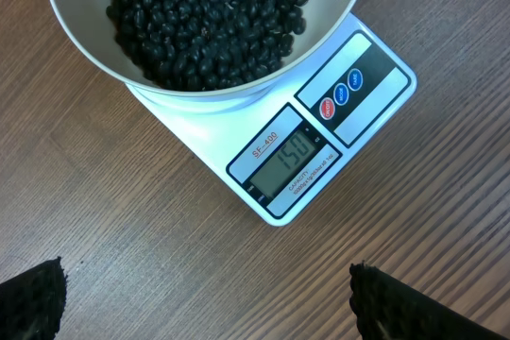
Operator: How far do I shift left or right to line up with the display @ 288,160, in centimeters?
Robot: Probably 5 centimeters right.
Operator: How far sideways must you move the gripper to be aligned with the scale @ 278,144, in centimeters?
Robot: I'd say 5 centimeters right.
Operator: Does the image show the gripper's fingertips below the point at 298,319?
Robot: No.
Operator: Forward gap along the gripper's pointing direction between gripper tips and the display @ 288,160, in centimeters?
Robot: The display @ 288,160: 13 centimeters.
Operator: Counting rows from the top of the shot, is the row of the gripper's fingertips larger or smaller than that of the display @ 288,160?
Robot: The row number is larger for the gripper's fingertips.
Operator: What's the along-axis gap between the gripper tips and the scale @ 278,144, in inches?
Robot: 5 inches more.
